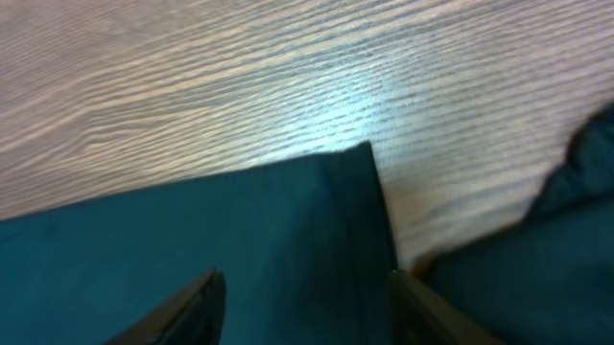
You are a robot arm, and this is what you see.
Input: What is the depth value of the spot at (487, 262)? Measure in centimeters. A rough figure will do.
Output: 14 cm.
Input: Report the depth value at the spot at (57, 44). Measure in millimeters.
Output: 195 mm.
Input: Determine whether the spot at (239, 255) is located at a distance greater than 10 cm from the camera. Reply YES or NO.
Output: YES.
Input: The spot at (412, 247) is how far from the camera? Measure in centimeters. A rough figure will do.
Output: 15 cm.
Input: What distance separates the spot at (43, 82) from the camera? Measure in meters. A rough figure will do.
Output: 0.20 m.
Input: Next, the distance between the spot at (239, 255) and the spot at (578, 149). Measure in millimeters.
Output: 169 mm.
